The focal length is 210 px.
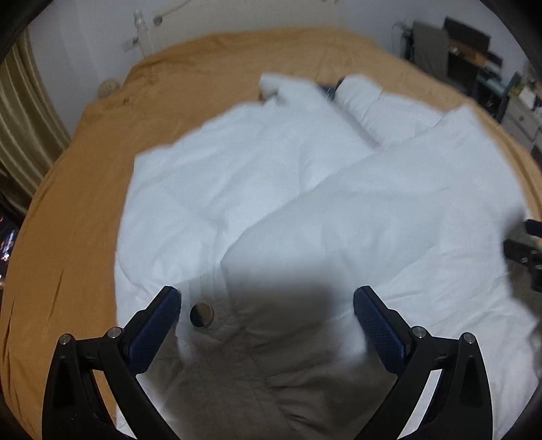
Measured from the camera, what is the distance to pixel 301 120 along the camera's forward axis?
0.713 feet

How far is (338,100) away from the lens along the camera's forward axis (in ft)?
0.922

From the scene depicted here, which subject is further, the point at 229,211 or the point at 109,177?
the point at 109,177

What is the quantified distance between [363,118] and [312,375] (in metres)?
0.316

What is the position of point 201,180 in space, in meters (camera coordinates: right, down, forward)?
(-0.057, -0.041, 0.174)

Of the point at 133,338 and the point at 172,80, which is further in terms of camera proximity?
the point at 172,80

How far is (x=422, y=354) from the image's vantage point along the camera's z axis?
1.83 inches

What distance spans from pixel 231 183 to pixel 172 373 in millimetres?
150

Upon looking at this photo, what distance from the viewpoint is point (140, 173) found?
18.8cm

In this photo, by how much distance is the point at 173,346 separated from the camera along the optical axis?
108 millimetres

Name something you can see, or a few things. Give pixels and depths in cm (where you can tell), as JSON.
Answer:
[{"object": "puffy white quilted jacket", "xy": [305, 203]}, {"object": "round metal snap", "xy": [202, 314], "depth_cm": 11.8}]

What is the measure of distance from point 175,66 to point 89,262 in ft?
3.306

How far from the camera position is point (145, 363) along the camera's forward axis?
0.205ft

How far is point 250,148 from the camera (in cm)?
19.3

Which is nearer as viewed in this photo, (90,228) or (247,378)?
(247,378)

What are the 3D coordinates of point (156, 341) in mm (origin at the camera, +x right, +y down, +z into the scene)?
(-51, 53, 77)

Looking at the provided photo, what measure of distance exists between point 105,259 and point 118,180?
13.6cm

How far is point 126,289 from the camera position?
0.432 feet
